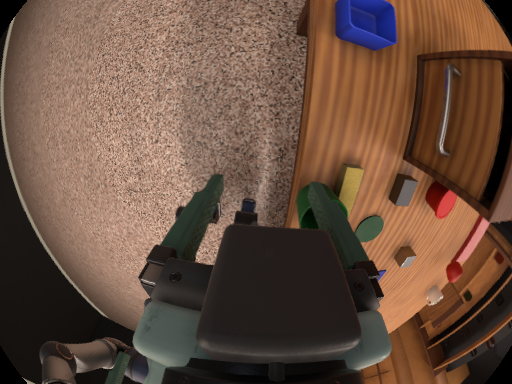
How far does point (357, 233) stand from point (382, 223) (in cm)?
6.7

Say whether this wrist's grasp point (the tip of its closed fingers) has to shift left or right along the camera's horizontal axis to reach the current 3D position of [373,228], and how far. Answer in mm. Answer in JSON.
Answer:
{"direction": "right", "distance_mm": 256}

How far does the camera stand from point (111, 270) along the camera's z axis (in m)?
1.985

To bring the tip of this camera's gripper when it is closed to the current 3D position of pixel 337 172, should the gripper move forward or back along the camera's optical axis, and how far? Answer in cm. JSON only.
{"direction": "forward", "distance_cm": 12.6}

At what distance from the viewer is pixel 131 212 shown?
137.0 cm

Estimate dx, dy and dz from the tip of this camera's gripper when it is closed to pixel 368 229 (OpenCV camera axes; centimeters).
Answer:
(24.2, 9.0, 17.5)

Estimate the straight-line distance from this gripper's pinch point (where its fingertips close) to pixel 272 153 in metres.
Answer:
0.939

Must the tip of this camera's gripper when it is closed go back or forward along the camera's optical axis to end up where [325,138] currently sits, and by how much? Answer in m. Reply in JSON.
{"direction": "forward", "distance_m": 0.100}

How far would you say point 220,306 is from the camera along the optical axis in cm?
2.8

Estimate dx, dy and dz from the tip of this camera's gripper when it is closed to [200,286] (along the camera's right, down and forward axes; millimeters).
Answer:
(-29, 38, -116)

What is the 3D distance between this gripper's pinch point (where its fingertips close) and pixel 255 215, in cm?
65.0

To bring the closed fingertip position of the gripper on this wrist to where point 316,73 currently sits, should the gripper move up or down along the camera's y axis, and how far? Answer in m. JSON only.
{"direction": "up", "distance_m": 0.174}

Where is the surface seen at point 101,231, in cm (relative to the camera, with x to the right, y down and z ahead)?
(-185.6, 47.5, 156.3)

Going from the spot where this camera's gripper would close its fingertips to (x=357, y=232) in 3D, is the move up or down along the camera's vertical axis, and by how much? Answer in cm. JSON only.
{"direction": "down", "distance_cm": 9.6}

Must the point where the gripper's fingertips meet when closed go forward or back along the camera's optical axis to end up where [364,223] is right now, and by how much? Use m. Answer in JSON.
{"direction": "forward", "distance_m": 0.167}

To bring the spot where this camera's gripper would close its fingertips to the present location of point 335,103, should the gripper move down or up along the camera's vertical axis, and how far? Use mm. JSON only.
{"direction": "up", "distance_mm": 133}

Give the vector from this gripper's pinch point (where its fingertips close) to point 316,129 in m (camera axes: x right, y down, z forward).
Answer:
(0.086, -0.093, 0.095)

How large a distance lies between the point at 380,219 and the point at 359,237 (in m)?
0.064

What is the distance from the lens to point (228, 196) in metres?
1.232

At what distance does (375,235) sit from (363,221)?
0.068m
